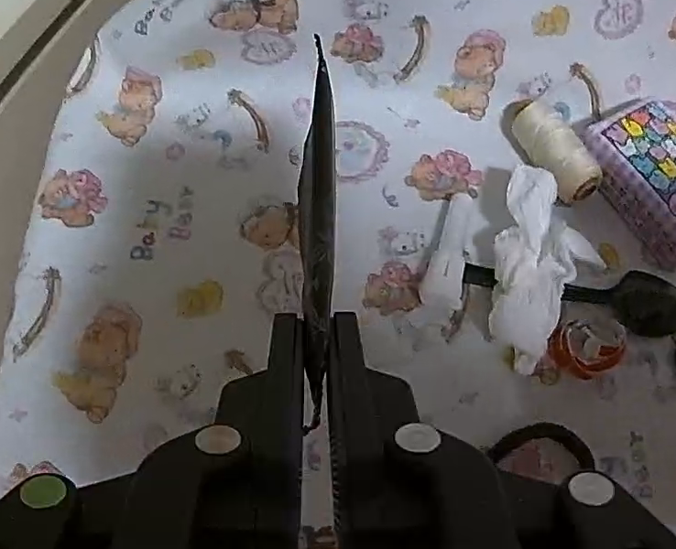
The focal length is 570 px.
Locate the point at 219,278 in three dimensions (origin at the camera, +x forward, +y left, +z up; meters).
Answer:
(0.218, 0.046, -0.002)

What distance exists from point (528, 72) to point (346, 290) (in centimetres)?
13.7

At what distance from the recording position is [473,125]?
0.843 ft

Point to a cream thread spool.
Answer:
[554,150]

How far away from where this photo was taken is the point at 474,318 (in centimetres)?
21.2

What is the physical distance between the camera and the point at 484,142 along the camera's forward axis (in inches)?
9.93

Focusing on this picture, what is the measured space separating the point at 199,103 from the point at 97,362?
13.4 cm

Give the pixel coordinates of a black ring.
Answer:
(539, 443)

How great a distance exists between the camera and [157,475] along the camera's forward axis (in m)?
0.073

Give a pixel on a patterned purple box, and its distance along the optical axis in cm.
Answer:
(665, 176), 21.1 cm

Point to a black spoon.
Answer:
[645,301]

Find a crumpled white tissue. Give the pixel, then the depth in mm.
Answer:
(531, 278), 202 mm

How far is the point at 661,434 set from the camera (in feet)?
0.618

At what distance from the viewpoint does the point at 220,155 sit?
0.247 metres

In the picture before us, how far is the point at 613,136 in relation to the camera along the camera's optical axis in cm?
22.1

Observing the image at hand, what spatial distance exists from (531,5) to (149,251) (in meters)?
0.196

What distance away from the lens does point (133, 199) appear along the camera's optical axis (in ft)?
0.768

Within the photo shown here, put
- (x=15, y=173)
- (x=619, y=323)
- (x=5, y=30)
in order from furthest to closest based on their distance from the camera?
(x=15, y=173) > (x=5, y=30) > (x=619, y=323)

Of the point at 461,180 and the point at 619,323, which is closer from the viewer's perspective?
the point at 619,323

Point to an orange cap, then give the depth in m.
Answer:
(585, 346), 0.206 m

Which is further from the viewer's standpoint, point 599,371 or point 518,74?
point 518,74

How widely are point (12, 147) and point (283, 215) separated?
20.1cm

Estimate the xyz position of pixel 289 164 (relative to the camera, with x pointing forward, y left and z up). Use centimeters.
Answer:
(24.5, 2.1, 4.9)
